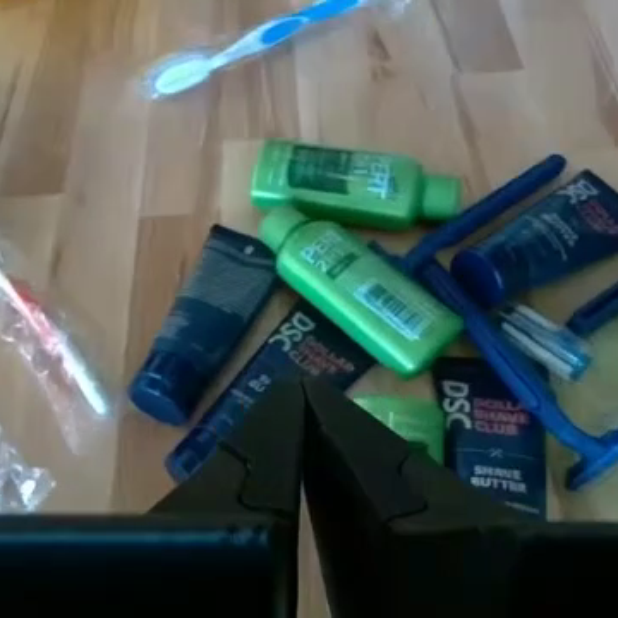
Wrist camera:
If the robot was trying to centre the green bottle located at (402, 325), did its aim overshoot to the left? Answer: yes
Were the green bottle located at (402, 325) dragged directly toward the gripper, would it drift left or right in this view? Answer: left
